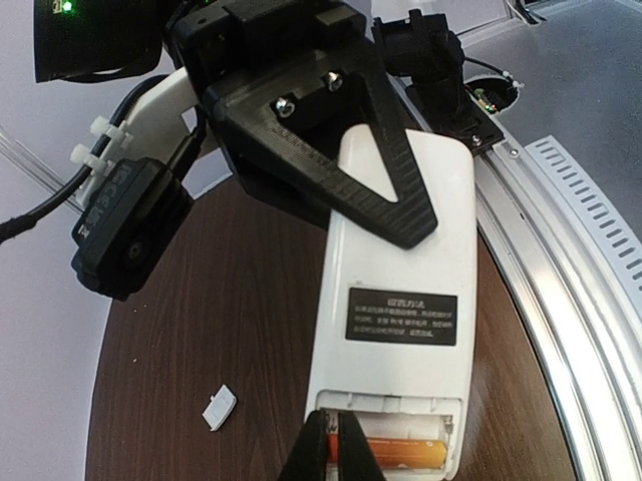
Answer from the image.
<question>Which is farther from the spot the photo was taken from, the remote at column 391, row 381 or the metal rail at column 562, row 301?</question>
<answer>metal rail</answer>
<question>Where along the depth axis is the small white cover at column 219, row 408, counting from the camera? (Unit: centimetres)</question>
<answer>34.1</answer>
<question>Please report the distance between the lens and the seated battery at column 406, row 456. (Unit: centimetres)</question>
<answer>9.3</answer>
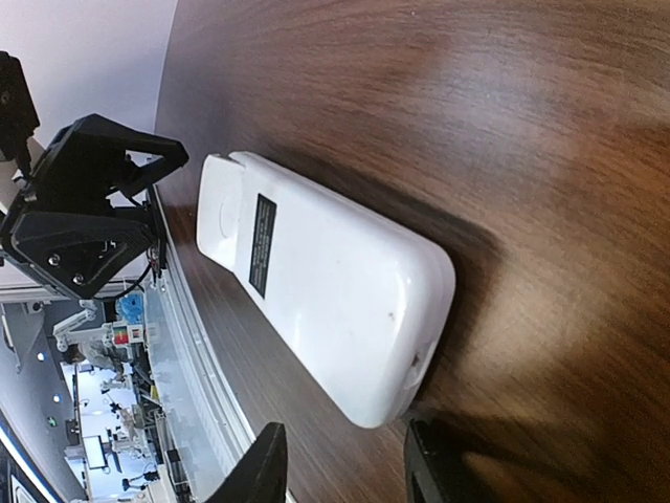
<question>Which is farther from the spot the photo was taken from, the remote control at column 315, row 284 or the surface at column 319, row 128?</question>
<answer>surface at column 319, row 128</answer>
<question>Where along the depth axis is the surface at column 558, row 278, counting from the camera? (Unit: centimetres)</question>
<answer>6.2</answer>
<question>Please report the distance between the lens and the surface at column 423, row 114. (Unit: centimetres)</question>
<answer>8.7</answer>
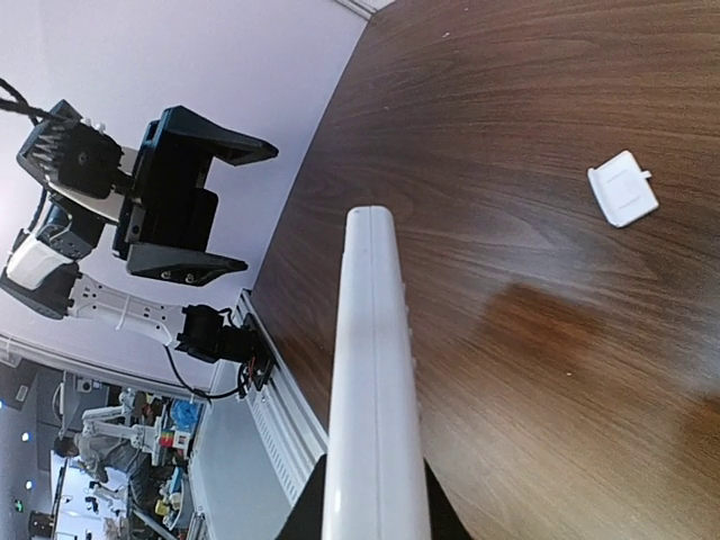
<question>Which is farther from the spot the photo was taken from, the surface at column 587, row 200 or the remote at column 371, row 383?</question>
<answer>surface at column 587, row 200</answer>
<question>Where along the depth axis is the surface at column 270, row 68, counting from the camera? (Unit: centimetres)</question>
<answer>74.3</answer>
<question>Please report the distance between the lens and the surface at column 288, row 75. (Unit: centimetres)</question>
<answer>76.5</answer>
